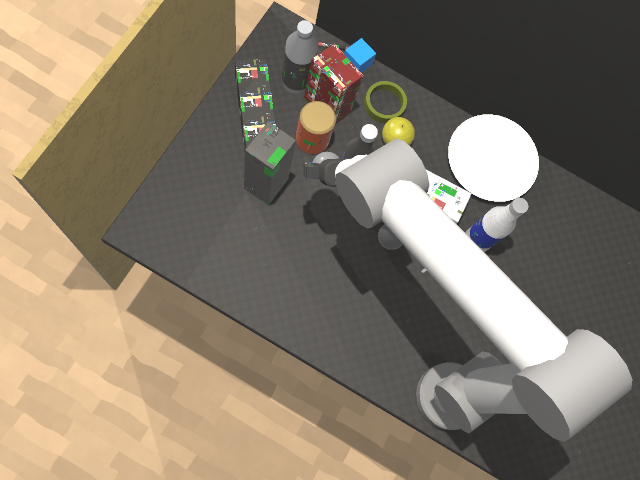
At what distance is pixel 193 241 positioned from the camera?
1365mm

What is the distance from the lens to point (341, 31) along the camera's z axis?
2075 millimetres

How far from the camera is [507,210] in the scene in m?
1.242

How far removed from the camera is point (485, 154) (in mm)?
1494

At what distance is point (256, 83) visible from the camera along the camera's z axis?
140.2 centimetres

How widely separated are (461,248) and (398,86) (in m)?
0.675

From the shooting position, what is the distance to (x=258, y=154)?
3.990 ft

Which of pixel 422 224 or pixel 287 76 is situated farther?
pixel 287 76

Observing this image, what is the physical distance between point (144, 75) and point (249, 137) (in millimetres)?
260

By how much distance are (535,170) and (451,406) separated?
598mm

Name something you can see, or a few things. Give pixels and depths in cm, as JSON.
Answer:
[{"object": "bottle", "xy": [299, 58], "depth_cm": 134.5}, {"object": "cube", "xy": [360, 55], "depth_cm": 147.4}]

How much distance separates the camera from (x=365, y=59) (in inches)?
57.99

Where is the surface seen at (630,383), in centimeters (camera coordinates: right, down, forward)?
(38.6, 17.8, 83.0)

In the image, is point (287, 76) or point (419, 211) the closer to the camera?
point (419, 211)

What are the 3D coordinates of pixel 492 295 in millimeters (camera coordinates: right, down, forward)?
(228, 73, 883)

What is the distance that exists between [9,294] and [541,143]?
1.682 m

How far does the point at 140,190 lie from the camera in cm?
138.1

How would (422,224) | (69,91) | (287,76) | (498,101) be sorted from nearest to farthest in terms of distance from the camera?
(422,224) < (287,76) < (498,101) < (69,91)
